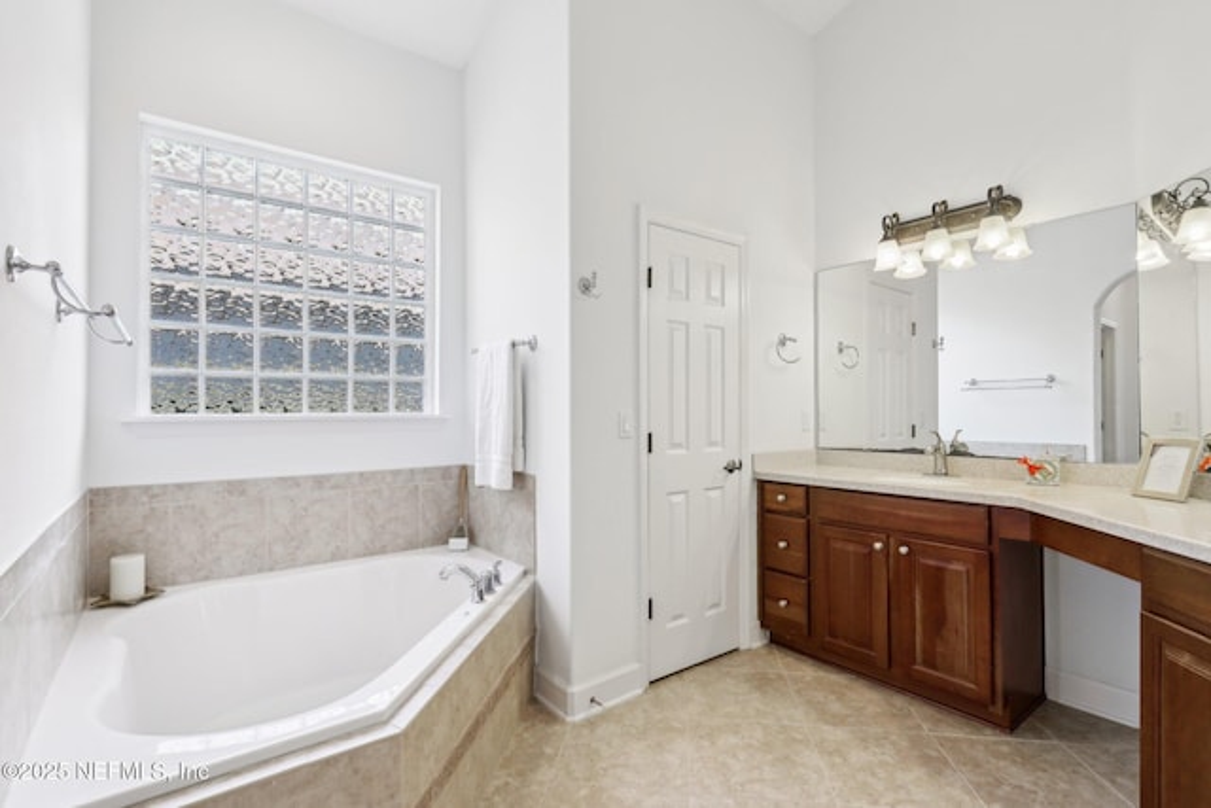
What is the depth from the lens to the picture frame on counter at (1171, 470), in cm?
192.2
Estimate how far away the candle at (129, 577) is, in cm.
203.9
